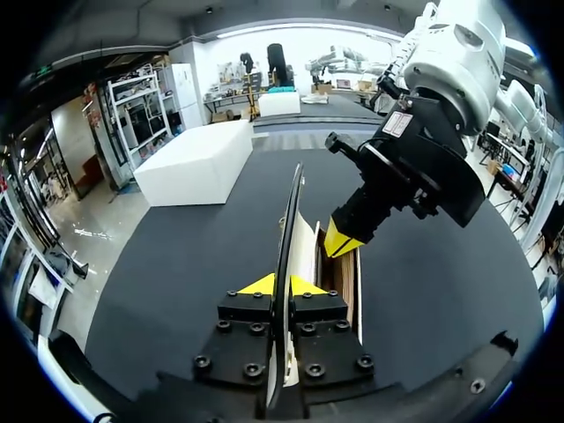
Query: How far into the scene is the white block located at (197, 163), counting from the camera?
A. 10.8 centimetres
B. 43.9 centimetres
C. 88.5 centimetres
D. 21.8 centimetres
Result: B
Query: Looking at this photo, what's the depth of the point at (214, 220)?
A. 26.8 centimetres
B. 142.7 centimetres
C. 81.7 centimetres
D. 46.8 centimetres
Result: D
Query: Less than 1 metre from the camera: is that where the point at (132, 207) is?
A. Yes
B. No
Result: B
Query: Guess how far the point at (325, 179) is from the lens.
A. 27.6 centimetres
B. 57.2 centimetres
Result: B
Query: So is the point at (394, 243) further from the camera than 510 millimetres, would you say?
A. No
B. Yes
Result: A
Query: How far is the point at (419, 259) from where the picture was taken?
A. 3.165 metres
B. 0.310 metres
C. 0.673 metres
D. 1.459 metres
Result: B
